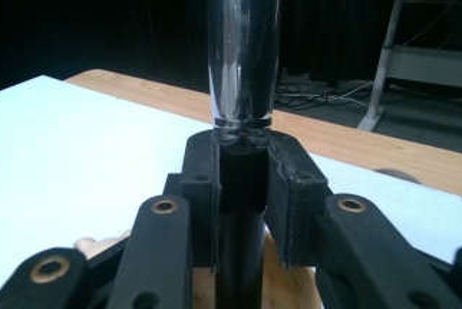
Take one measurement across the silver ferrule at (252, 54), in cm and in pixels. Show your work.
Actual span ≈ 1.8 cm
Edge pixels: (208, 54), (277, 54)
Apparent span = 277 − 208 = 69 px
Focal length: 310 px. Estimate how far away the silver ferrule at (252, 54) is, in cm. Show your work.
Depth = focal length × actual span / apparent span = 310 × 1.8 / 69 = 8.1 cm
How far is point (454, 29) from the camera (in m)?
1.435
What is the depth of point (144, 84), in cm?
52.8
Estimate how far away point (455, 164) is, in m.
0.299
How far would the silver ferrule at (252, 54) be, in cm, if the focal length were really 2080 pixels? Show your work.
Depth = focal length × actual span / apparent span = 2080 × 1.8 / 69 = 54.3 cm
